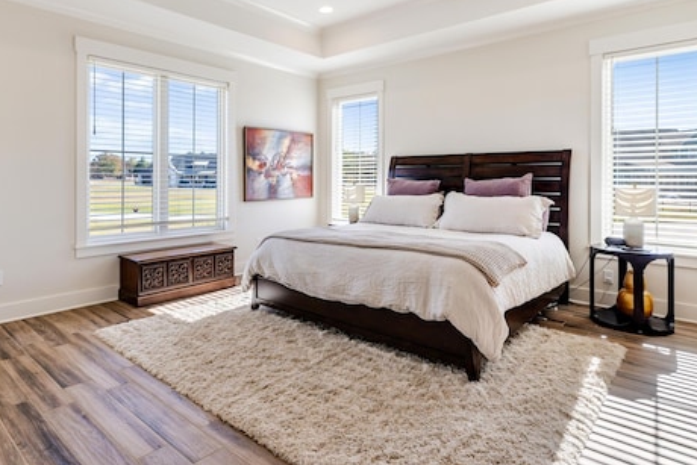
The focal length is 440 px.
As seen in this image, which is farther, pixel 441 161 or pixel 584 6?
pixel 441 161

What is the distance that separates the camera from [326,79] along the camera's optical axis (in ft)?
20.3

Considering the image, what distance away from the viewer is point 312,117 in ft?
20.5

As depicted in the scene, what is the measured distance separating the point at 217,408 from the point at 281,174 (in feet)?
12.7

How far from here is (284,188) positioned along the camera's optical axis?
5868mm

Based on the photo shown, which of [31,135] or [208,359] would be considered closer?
[208,359]

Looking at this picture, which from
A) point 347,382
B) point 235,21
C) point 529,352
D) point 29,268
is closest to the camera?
point 347,382

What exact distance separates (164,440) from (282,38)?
168 inches

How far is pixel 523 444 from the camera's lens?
2073mm

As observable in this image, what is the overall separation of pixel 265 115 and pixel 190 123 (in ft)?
3.62

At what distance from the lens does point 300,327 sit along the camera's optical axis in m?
3.48

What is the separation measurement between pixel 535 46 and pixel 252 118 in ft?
10.8

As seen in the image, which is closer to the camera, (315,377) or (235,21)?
(315,377)

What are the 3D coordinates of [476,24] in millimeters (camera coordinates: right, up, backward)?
(1260, 2069, -4289)

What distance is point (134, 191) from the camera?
14.3 ft

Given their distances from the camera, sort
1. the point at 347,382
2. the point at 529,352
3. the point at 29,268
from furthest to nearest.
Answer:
the point at 29,268 → the point at 529,352 → the point at 347,382

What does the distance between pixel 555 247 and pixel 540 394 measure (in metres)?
1.72

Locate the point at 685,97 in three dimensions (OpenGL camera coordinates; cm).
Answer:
(281, 115, -378)

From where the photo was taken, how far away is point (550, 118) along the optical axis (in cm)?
442

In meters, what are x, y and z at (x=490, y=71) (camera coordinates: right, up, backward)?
(1.53, 1.76, -4.75)

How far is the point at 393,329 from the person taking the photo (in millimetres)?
3015

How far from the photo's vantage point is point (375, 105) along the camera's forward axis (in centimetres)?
580

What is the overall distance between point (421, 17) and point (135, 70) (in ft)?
9.85
